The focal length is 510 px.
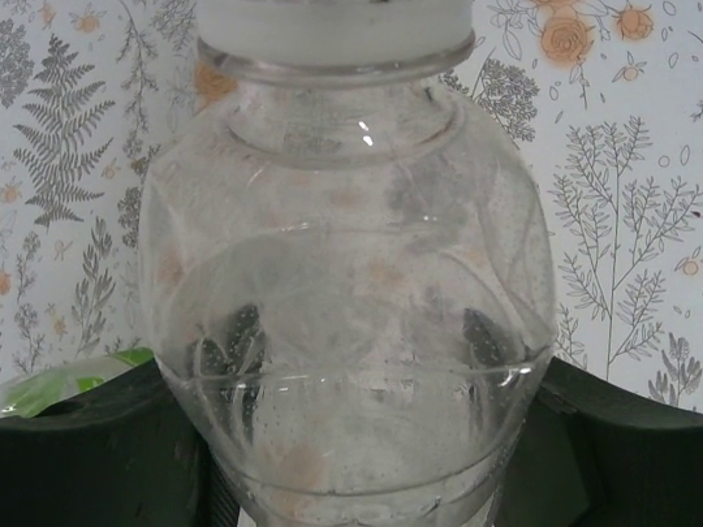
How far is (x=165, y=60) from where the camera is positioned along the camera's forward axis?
1.262ft

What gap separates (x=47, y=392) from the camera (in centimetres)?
26.4

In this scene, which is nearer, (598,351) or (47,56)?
(598,351)

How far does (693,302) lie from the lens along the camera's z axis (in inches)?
11.16

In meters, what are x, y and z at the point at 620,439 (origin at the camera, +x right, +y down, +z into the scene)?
(0.030, 0.019, 0.056)

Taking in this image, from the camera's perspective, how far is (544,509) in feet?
0.27

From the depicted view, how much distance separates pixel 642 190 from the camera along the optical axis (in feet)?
0.96

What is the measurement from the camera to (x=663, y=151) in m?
0.29

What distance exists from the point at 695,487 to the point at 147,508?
7.1cm

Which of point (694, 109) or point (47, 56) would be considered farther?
point (47, 56)

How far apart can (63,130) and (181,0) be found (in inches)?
5.61

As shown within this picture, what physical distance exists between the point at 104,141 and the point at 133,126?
2.8 cm

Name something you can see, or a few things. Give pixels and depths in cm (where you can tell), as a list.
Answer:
- green bottle [57, 388]: 26.8 cm
- clear bottle [350, 314]

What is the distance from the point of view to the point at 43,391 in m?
0.26

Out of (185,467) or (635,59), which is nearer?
(185,467)

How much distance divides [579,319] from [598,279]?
2.6 centimetres

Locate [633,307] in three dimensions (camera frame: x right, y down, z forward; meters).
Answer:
(0.163, 0.026, 0.292)

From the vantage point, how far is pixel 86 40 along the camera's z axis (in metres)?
0.41
